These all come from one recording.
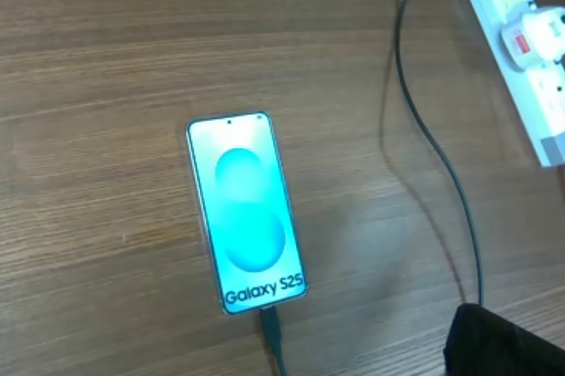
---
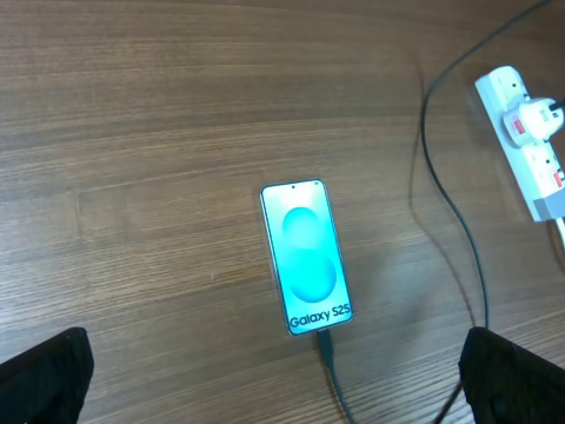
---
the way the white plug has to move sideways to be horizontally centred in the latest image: left.
